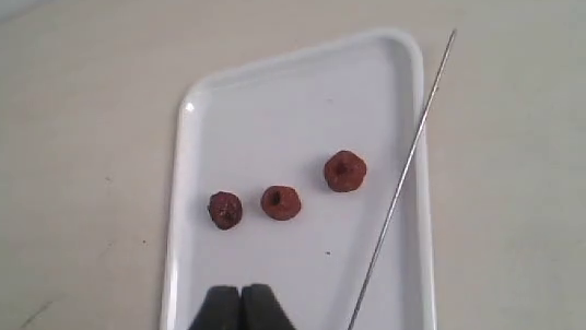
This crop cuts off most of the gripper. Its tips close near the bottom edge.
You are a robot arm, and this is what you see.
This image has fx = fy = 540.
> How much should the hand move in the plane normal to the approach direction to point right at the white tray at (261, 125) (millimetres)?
22 mm to the right, 29 mm down
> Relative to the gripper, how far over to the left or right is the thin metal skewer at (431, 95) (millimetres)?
119 mm to the right
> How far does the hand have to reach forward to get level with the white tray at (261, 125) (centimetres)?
28.2 cm
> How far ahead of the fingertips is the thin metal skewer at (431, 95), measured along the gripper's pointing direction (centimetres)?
21.8 cm
